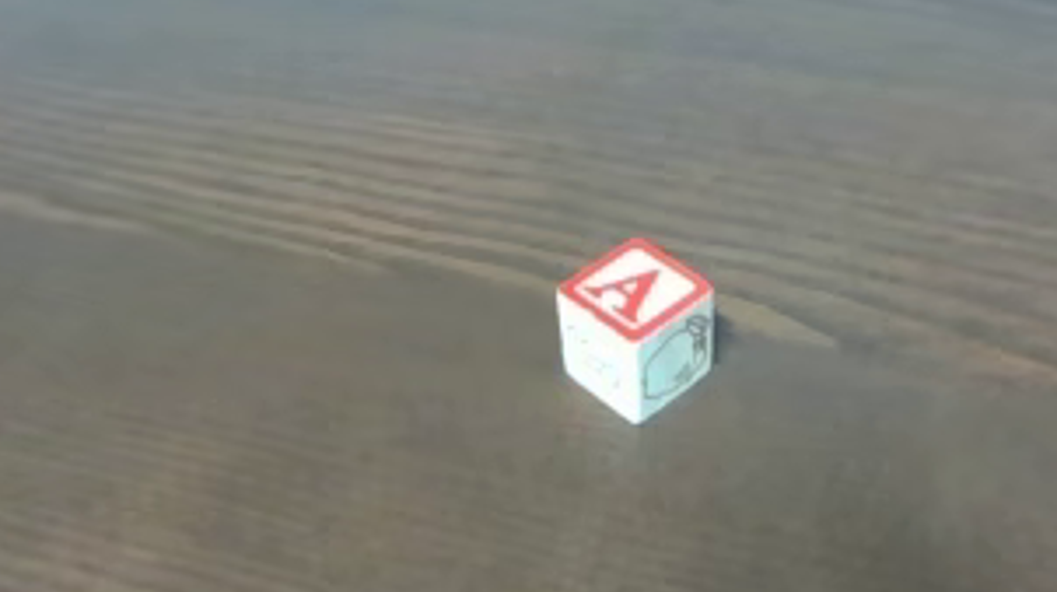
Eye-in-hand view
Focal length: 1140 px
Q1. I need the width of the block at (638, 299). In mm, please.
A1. Around 42 millimeters

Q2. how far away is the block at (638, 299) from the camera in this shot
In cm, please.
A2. Around 28.8 centimeters

